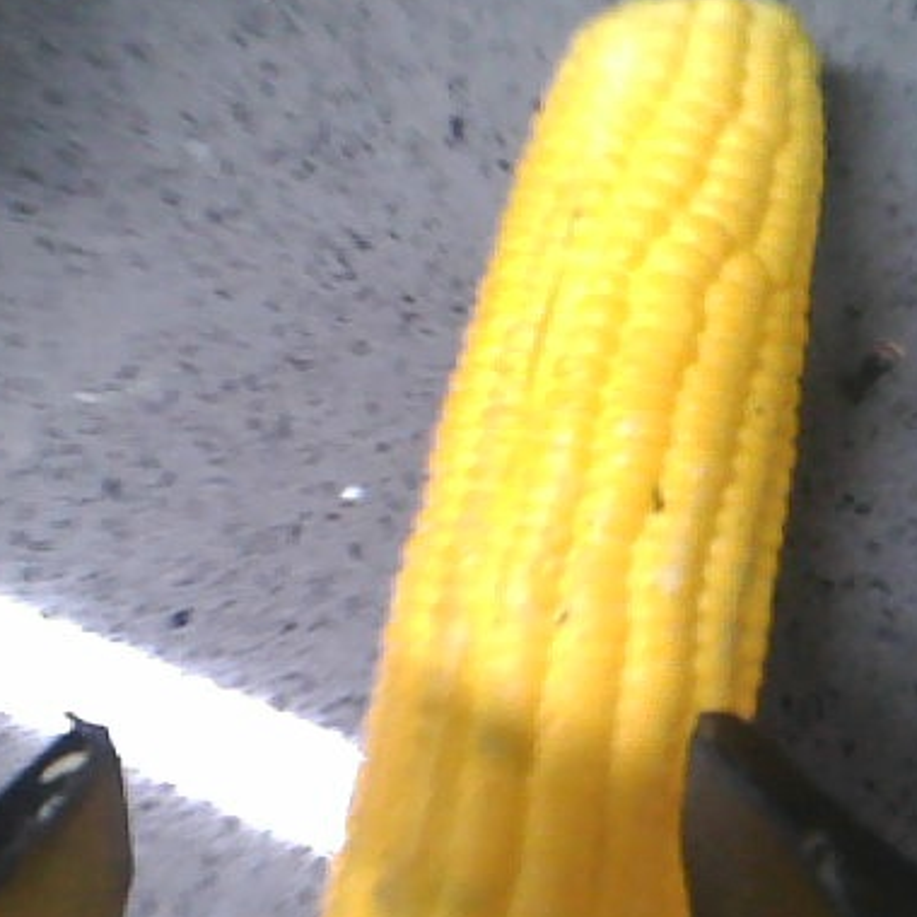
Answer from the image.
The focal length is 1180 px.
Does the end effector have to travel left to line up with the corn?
No.

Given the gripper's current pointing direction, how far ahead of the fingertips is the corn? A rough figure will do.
4 cm.

